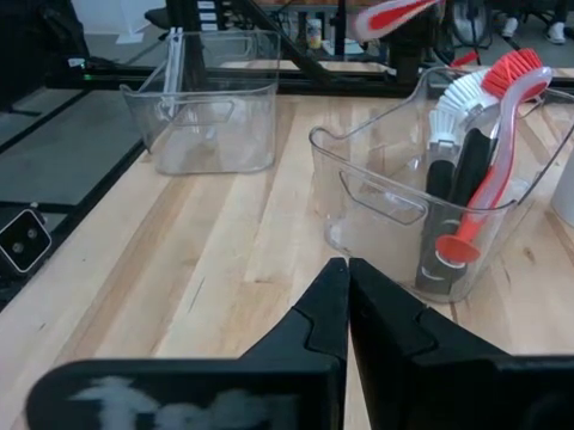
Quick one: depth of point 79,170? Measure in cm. 211.3
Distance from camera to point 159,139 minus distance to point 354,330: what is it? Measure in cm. 35.7
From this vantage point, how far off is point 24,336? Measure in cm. 31.1
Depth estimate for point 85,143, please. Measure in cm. 233.2
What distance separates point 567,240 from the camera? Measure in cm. 35.3
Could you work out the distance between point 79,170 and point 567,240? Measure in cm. 223.3
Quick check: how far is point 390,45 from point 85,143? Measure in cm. 217.7
